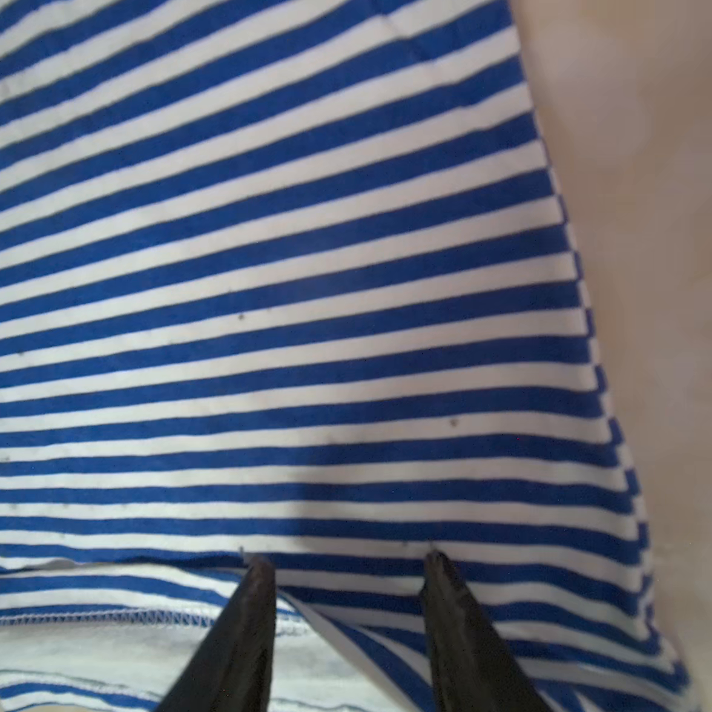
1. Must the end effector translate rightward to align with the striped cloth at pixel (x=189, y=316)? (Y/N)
N
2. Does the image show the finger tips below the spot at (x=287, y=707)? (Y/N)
N
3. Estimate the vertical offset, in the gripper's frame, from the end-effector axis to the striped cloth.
Up 4.7 centimetres
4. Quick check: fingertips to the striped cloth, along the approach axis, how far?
3.5 centimetres
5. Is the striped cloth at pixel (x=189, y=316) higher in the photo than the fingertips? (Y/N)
Y
